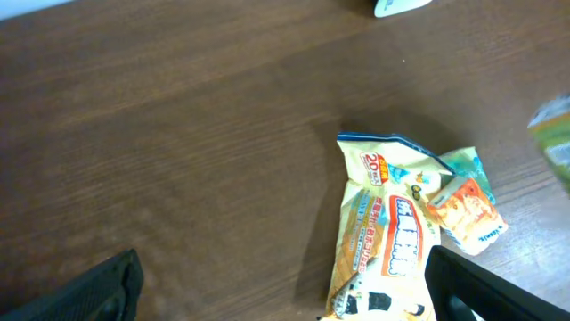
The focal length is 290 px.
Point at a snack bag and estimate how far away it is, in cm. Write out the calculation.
Pixel: (388, 235)
Edges: (340, 225), (438, 233)
Apparent size = √((438 − 340)² + (233 − 225)²) = 98 px
Real size ≈ 10.7 cm
Distance = focal length × real size / apparent size = 290 × 10.7 / 98 = 31.7 cm
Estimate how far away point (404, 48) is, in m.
0.377
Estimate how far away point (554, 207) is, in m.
0.369
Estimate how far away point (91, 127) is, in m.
0.340
